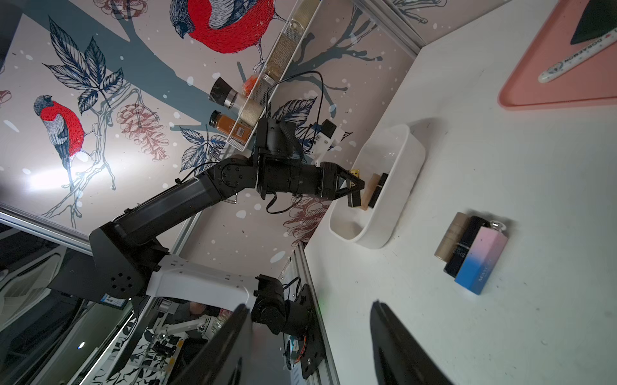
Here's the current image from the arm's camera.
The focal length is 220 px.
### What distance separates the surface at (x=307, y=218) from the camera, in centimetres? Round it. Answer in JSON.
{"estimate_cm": 80}

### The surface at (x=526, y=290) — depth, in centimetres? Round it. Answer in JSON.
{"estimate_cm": 21}

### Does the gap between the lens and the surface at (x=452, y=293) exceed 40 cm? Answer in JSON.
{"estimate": false}

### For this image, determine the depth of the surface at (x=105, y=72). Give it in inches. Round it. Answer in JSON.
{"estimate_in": 24}

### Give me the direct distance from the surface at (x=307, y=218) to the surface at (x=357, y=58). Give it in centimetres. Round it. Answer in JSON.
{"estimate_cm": 53}

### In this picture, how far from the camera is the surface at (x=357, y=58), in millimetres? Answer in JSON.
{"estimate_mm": 696}

